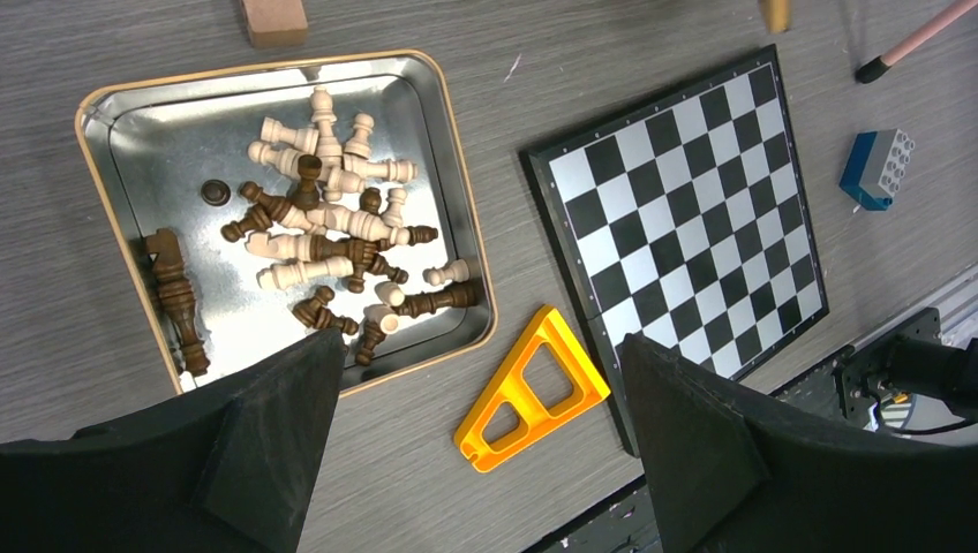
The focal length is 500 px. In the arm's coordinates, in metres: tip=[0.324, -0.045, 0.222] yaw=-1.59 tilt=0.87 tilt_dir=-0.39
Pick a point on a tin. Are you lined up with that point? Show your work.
Tin: pixel (126, 128)
Spot straight below the gripper: (366, 286)
Error right in the picture ≈ -0.130 m
Error up in the picture ≈ 0.093 m
Picture right, in the arm's axes = (cos(yaw), sin(yaw)) = (cos(-1.59), sin(-1.59)) = (-0.019, -1.000)
Picture up, in the arm's axes = (-sin(yaw), cos(yaw)) = (1.000, -0.019)
Move = error right × picture right + error up × picture up = -0.130 × (-0.019, -1.000) + 0.093 × (1.000, -0.019) = (0.095, 0.128) m
Target = tip + move = (0.324, -0.045) + (0.095, 0.128) = (0.419, 0.083) m
Distance to move = √(0.095² + 0.128²) = 0.159 m
Lined up (within 0.02 m)? 0.159 ≥ 0.02, so no
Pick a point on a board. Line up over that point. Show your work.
Board: pixel (692, 218)
Spot straight below the gripper: (366, 286)
Error right in the picture ≈ 0.281 m
Error up in the picture ≈ 0.049 m
Picture right, in the arm's axes = (cos(yaw), sin(yaw)) = (cos(-1.59), sin(-1.59)) = (-0.019, -1.000)
Picture up, in the arm's axes = (-sin(yaw), cos(yaw)) = (1.000, -0.019)
Move = error right × picture right + error up × picture up = 0.281 × (-0.019, -1.000) + 0.049 × (1.000, -0.019) = (0.044, -0.282) m
Target = tip + move = (0.324, -0.045) + (0.044, -0.282) = (0.368, -0.327) m
Distance to move = √(0.044² + (-0.282)²) = 0.285 m
Lined up before the move (within 0.02 m)? 0.285 ≥ 0.02, so no
